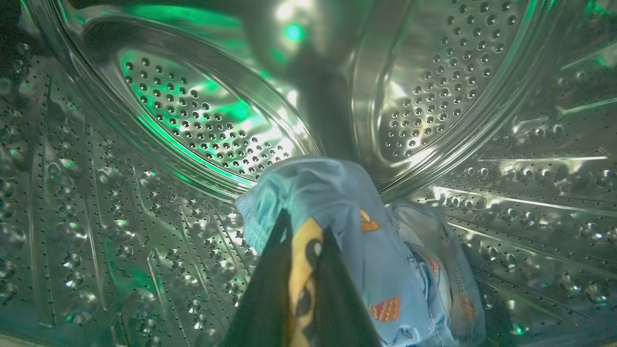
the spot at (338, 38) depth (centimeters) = 24
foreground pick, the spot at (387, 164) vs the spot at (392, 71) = spot at (392, 71)
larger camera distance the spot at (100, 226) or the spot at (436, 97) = spot at (436, 97)
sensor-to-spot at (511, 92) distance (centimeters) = 24
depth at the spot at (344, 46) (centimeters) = 24
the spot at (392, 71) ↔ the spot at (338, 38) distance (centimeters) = 7
